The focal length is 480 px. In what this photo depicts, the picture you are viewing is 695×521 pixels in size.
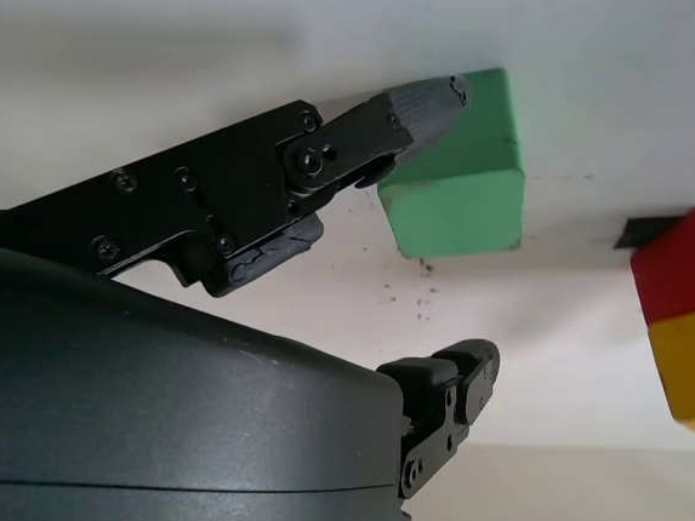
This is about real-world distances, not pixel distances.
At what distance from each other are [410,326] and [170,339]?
11.88 inches

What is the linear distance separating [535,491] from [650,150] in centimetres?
59.9

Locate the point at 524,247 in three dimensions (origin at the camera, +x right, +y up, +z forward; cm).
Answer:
(9.7, 0.7, 25.8)

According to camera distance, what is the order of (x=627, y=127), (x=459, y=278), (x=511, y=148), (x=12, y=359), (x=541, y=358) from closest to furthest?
(x=12, y=359) < (x=511, y=148) < (x=627, y=127) < (x=459, y=278) < (x=541, y=358)

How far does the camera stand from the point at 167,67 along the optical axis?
0.18 m

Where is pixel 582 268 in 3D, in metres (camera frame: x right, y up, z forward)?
(0.136, -0.005, 0.270)

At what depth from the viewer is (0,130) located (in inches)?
8.57

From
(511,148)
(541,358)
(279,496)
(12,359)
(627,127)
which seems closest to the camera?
(12,359)

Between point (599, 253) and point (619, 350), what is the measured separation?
146 mm

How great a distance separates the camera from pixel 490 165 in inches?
5.79

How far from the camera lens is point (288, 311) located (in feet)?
1.15

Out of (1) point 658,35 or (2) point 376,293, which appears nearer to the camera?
(1) point 658,35

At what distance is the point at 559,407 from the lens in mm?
499

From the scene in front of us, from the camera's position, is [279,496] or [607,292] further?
[607,292]

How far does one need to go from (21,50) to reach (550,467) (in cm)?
72.9

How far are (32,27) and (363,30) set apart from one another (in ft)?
0.39

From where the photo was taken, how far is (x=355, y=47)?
0.17 metres

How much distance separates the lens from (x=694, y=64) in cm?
16.1

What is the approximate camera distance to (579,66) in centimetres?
16.6

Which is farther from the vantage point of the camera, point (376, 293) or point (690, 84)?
point (376, 293)

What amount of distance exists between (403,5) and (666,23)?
8.5cm

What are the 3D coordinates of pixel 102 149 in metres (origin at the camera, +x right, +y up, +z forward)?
(-0.113, 0.051, 0.224)

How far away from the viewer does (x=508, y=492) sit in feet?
2.14
